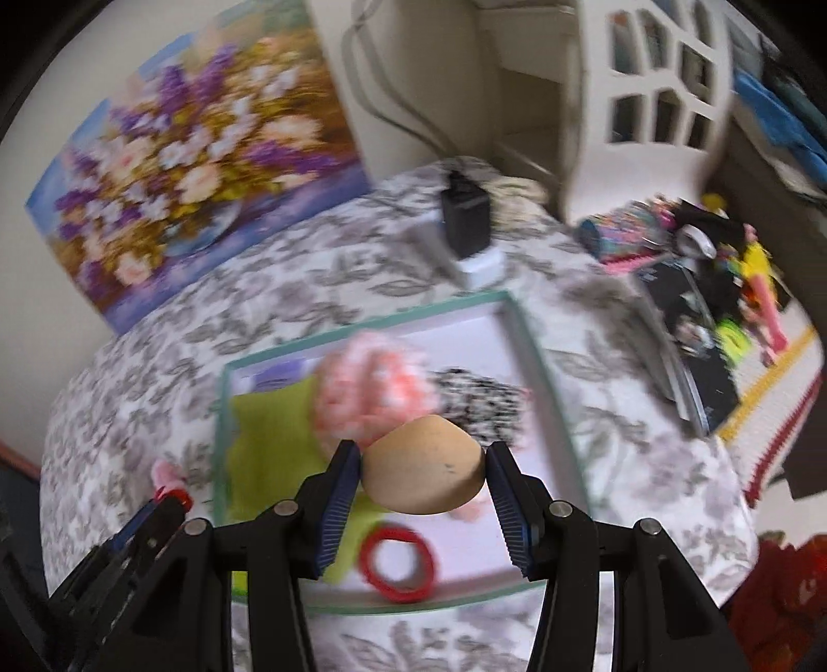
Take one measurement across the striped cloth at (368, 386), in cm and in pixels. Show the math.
Actual span ≈ 8.2 cm
Edges: (313, 415), (424, 358)
Span in the image = √((424 - 313)² + (415 - 358)²) = 125 px
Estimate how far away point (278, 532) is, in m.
0.067
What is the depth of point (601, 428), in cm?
22.3
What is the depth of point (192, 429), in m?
0.293
